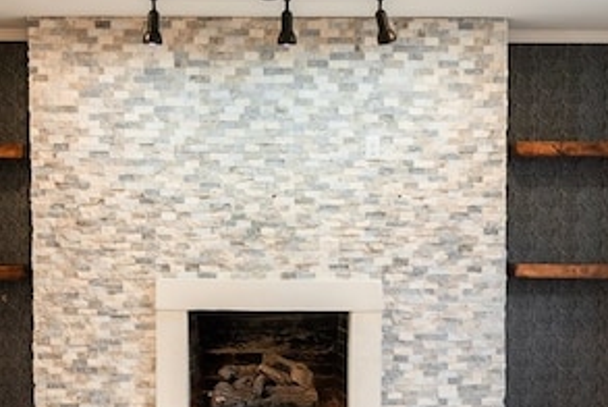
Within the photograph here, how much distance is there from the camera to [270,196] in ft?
14.1

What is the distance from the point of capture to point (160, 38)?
13.2 feet

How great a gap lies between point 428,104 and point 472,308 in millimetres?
1052

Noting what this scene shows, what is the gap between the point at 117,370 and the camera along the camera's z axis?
4211mm

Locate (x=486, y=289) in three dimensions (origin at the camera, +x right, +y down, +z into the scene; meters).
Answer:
(0.93, 0.44, 4.30)

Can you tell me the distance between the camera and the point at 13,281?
14.4 feet

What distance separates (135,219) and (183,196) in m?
0.27

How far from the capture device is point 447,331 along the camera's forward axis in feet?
14.0

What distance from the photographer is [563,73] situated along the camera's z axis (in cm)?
461

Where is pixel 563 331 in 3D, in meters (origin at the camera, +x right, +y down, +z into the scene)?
(1.40, 0.69, 4.53)

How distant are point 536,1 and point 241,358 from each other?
227 centimetres

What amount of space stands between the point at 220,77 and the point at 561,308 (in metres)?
2.17

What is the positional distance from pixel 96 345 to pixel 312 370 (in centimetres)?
113

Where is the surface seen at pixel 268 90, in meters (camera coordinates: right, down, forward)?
(-0.18, -0.56, 4.31)

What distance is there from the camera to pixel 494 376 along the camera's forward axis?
168 inches

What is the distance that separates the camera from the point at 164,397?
13.7 feet

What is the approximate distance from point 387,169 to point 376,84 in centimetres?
43

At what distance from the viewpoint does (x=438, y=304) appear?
14.1 feet
